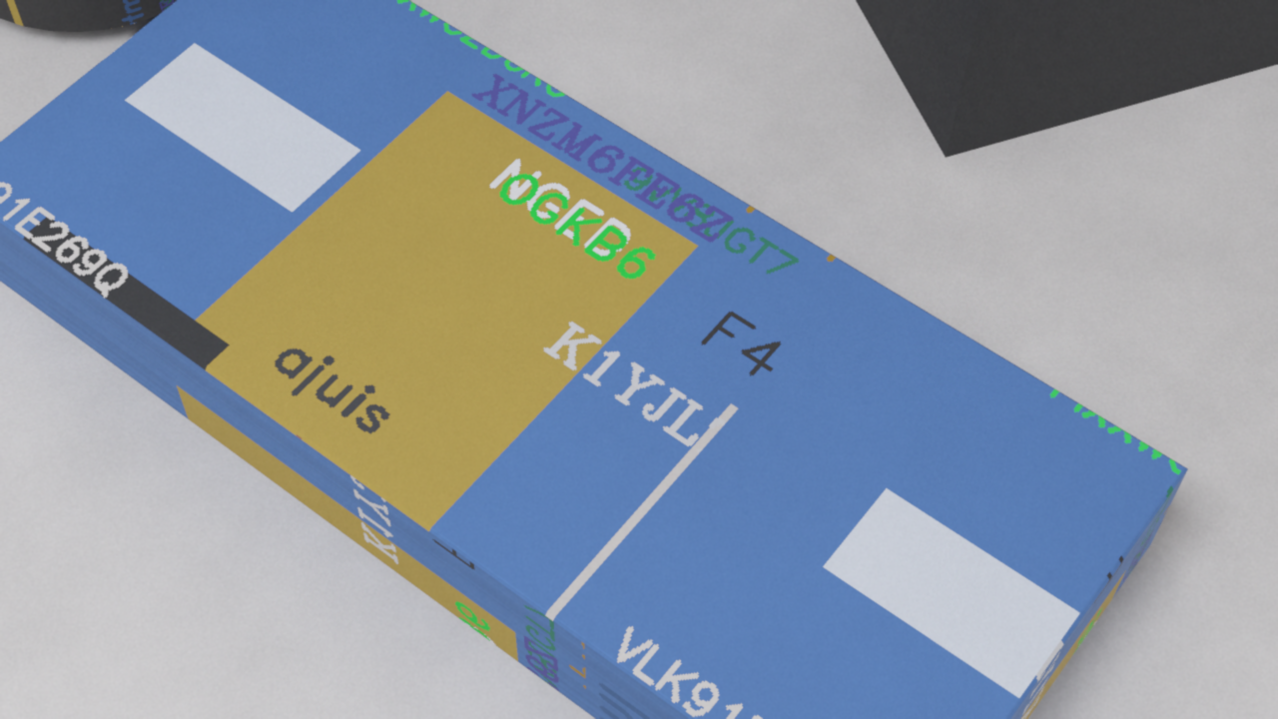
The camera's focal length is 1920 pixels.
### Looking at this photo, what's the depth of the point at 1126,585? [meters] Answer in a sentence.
The camera sees the point at 1126,585 at a depth of 0.410 m.

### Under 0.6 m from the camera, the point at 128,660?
Yes.

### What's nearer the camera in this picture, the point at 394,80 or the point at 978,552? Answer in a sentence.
From the camera's viewpoint, the closer of the point at 394,80 and the point at 978,552 is the point at 978,552.

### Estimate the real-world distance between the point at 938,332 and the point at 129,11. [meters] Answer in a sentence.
The vector from the point at 938,332 to the point at 129,11 has a length of 0.223 m.

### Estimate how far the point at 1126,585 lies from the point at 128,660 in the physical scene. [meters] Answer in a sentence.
distance from the point at 128,660 to the point at 1126,585 is roughly 0.211 m

